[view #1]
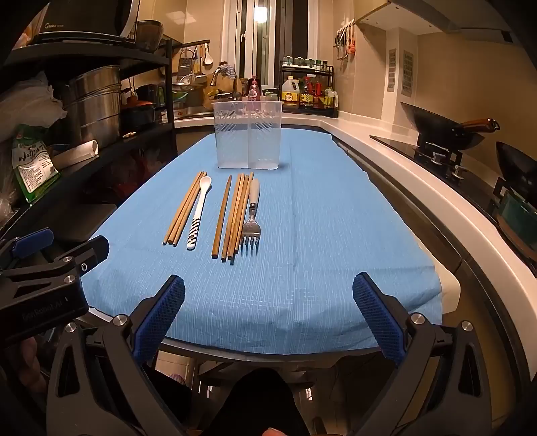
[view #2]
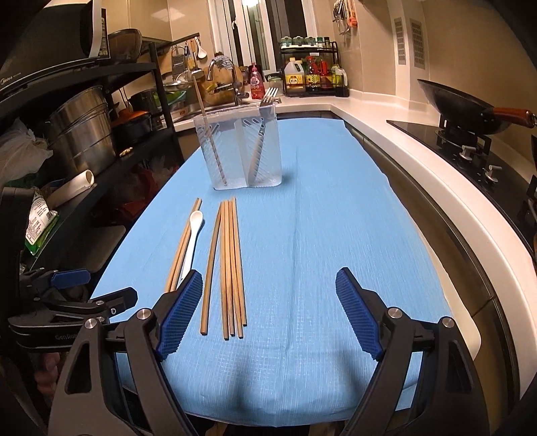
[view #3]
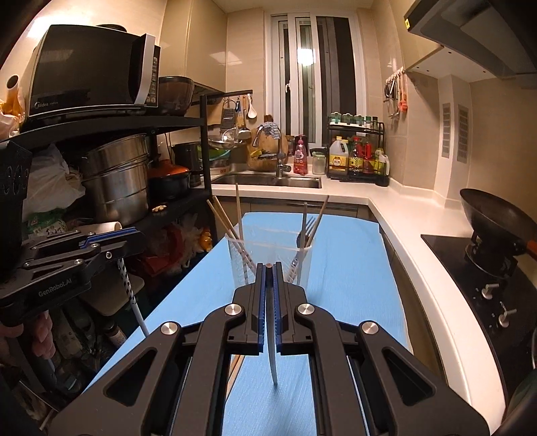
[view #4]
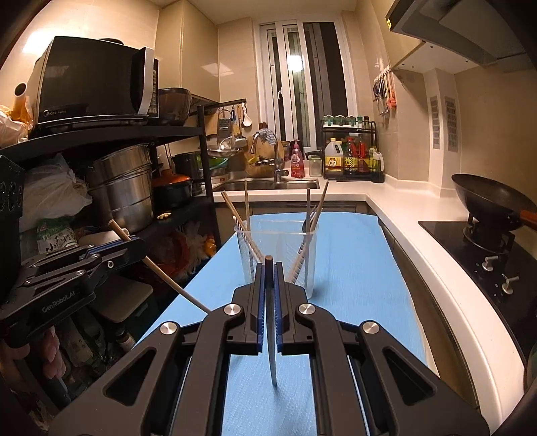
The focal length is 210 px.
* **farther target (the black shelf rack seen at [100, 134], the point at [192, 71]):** the point at [192, 71]
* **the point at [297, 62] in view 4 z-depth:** 1295 millimeters
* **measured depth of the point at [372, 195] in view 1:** 364 millimeters
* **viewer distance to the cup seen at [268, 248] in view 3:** 336 millimeters
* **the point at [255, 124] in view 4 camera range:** 1462 millimeters
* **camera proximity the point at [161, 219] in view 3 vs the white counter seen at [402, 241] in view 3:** the white counter seen at [402, 241] in view 3
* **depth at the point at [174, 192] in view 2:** 433 millimeters
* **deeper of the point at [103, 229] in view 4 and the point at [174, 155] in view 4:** the point at [174, 155] in view 4
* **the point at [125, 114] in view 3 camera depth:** 457 millimeters
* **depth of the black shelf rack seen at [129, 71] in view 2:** 499 millimeters
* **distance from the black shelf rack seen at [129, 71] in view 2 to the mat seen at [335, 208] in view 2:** 872 millimeters
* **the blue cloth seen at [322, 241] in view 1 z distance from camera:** 247 millimeters
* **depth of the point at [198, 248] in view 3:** 1135 millimeters
